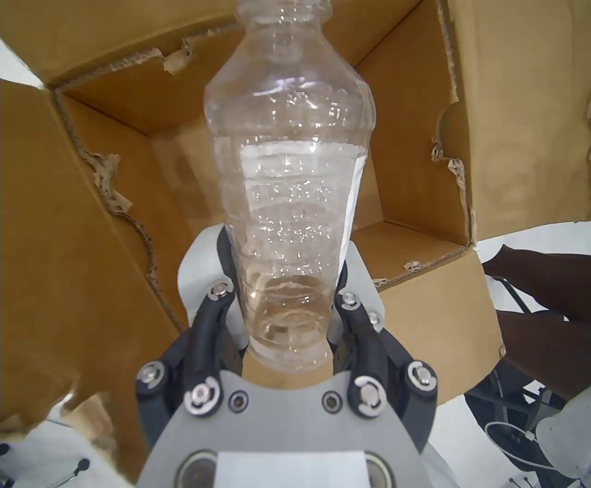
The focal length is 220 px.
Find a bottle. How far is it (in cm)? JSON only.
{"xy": [290, 116], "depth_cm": 7.0}
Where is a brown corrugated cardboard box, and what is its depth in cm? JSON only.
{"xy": [116, 132], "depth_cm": 18.9}
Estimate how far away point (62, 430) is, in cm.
99.9
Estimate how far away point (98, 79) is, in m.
0.14
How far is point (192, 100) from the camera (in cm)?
21.7
